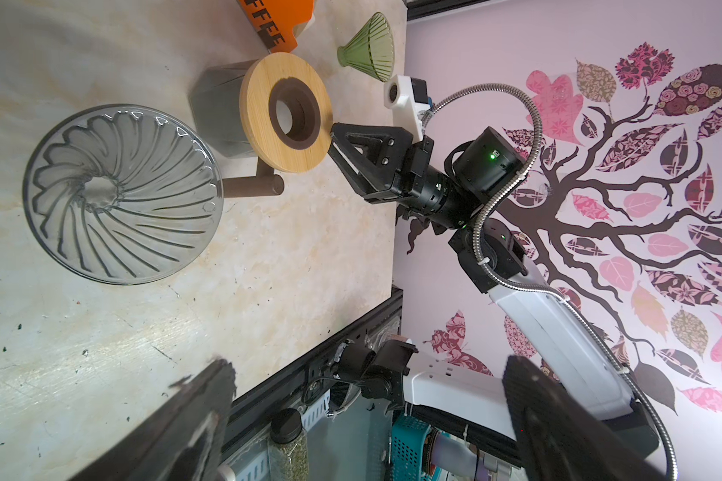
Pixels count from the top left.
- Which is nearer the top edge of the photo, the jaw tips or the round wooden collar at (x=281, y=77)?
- The round wooden collar at (x=281, y=77) is nearer the top of the photo than the jaw tips.
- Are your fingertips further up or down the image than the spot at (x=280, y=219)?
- In the image, the fingertips appear further down.
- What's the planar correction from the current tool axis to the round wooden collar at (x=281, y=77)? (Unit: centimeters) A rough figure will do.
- To line the gripper up with the round wooden collar at (x=281, y=77) in its own frame, it should move 7 cm left and 7 cm up.
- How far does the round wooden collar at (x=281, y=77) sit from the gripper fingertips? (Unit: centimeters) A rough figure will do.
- The fingertips are 24 cm from the round wooden collar at (x=281, y=77).
